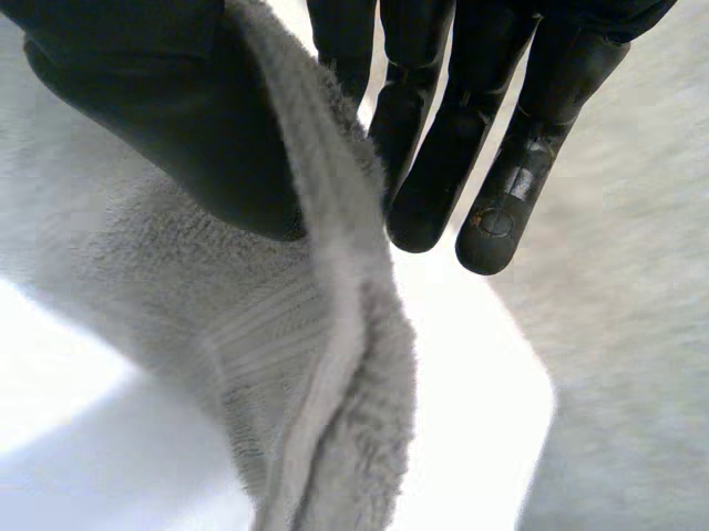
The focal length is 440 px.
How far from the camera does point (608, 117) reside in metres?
0.582

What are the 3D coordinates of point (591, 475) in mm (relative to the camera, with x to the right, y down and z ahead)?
(408, 363, 733)

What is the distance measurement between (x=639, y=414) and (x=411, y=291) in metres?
0.409

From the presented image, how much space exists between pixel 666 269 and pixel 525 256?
0.185 meters

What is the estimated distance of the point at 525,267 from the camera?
69.6 cm

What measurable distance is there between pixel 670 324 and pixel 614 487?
306mm

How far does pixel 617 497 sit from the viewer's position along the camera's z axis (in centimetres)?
71.9

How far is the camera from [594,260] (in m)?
0.639

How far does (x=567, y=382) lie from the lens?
71.0cm

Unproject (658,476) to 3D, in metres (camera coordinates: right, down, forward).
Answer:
(0.481, 0.335, 0.675)

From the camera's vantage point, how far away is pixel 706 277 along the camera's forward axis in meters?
0.570

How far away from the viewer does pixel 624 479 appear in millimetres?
704

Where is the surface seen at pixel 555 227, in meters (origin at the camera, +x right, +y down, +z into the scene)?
(0.309, -0.052, 0.655)

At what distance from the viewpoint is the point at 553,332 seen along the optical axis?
2.298 feet

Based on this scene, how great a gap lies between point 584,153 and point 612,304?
227mm

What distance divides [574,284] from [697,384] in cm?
20.9

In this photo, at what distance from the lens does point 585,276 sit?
65.2 cm

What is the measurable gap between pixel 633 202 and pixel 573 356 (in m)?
0.256
